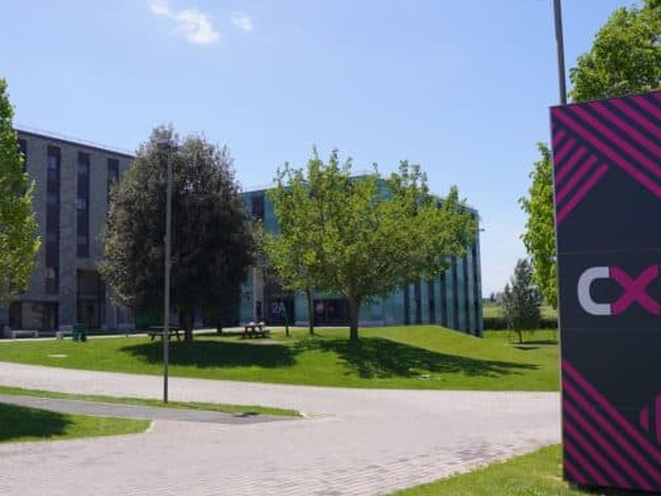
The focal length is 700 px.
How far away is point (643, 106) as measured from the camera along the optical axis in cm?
974

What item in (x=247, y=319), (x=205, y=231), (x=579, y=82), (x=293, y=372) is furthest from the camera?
(x=247, y=319)

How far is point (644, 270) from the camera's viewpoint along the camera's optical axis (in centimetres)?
951

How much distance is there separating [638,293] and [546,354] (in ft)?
145

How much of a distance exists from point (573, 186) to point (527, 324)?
206 ft

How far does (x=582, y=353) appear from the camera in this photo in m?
9.79

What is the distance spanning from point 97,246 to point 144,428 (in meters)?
53.1

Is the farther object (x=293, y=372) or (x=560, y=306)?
(x=293, y=372)

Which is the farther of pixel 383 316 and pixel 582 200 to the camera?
pixel 383 316

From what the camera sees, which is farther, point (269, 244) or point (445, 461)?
point (269, 244)

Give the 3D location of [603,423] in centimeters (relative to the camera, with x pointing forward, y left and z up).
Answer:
(966, -362, -233)

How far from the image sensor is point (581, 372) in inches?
386

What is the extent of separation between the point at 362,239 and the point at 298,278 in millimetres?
4164

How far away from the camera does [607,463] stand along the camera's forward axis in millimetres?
9594

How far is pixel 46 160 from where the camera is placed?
196ft

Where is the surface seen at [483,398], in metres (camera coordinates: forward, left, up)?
(23.22, -4.92, -4.87)

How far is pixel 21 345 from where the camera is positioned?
37097 millimetres

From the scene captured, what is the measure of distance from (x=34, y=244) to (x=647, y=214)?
1522 cm

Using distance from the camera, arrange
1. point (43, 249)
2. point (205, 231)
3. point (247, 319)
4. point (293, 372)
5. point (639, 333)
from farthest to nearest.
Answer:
point (247, 319) → point (43, 249) → point (205, 231) → point (293, 372) → point (639, 333)

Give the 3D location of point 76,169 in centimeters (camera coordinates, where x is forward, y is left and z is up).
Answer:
(6273, 2338, 719)

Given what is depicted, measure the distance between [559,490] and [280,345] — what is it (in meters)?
28.4

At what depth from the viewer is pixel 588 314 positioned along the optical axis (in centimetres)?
978

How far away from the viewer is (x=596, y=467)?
31.7 feet
